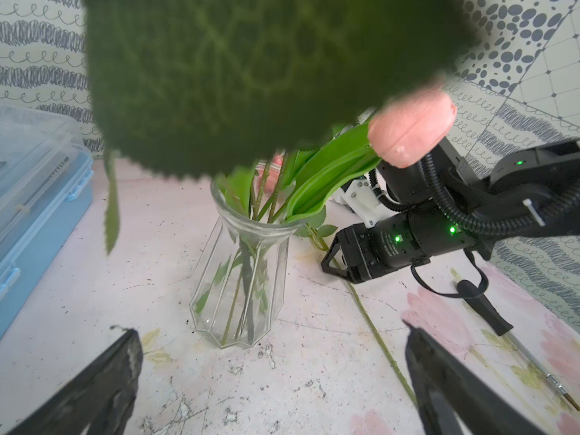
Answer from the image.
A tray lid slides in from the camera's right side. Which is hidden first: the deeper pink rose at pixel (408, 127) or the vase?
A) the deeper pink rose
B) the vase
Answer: A)
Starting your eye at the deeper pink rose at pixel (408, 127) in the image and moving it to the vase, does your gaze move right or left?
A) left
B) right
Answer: A)
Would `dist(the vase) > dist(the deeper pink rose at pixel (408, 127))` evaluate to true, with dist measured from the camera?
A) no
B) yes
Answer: B)
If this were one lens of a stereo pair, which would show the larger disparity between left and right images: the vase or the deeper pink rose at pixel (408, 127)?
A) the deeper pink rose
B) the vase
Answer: A)
